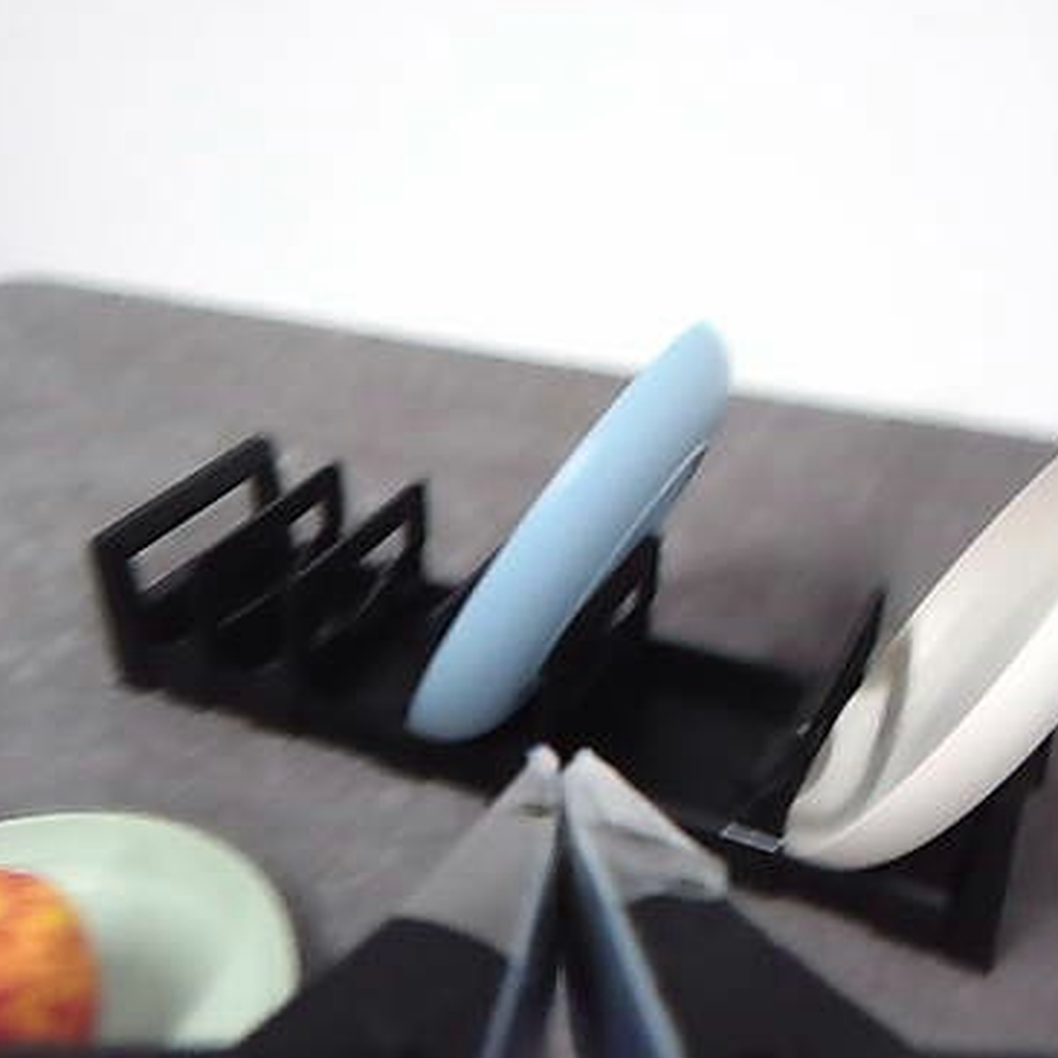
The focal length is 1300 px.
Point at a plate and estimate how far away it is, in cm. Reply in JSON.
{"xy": [630, 468], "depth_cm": 43.2}
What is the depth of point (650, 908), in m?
0.098
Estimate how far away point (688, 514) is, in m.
0.732
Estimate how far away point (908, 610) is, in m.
0.646
